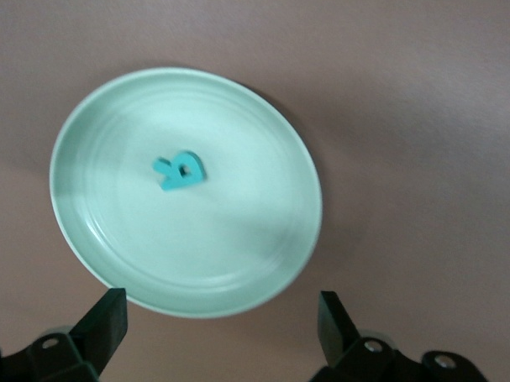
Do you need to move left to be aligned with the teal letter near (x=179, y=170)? Yes
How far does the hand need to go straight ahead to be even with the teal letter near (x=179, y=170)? About 8.6 cm
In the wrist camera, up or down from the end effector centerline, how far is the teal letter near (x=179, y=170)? Up: 6.5 cm
